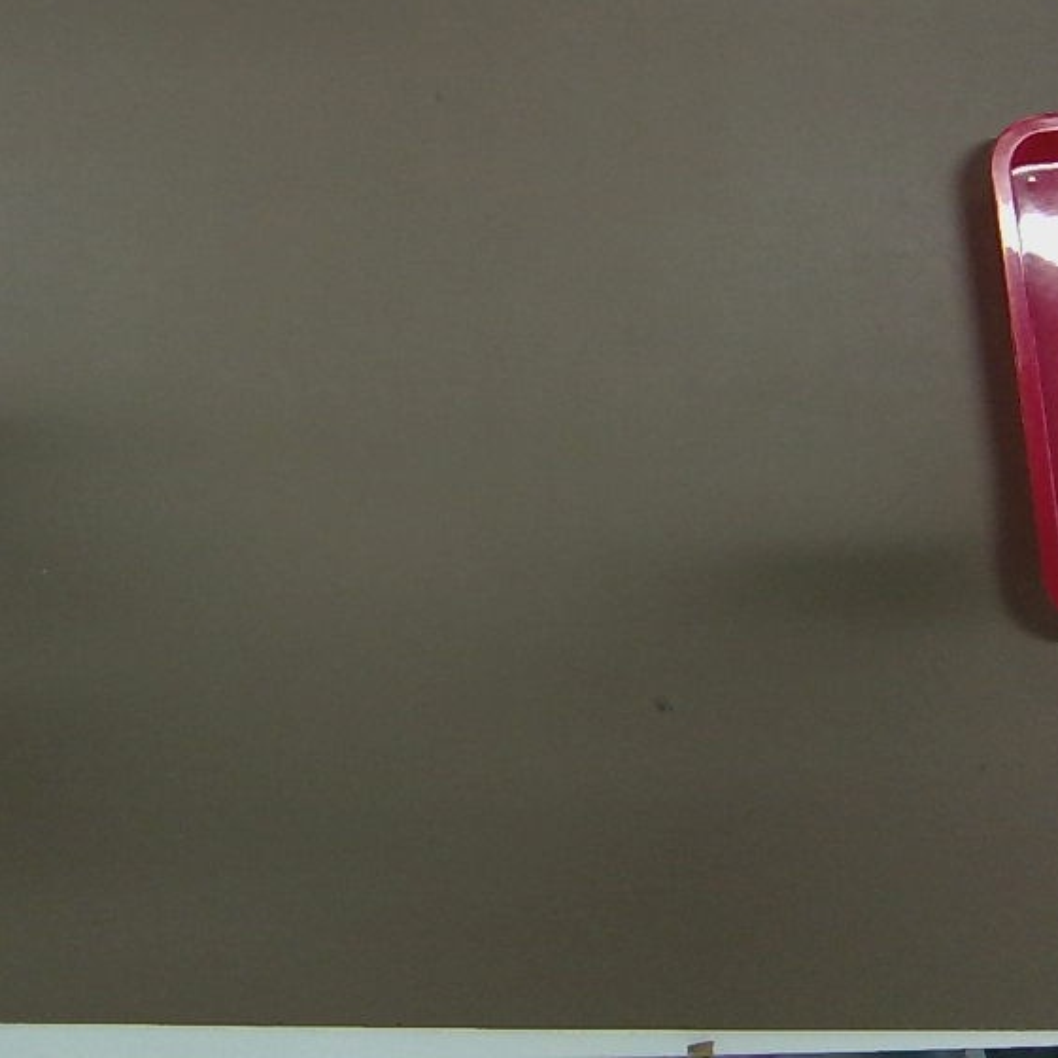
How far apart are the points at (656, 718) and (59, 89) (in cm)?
57.8
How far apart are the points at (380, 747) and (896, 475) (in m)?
0.380
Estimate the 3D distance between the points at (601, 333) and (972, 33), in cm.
32.8
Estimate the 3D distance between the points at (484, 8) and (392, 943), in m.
0.617
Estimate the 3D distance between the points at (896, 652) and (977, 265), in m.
0.261
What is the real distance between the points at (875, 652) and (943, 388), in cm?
17.9
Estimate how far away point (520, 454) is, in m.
0.847
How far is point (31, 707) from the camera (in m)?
0.841
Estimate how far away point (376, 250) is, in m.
0.864
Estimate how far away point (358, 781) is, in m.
0.829
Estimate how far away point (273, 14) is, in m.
0.883
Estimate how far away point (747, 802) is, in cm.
82.6
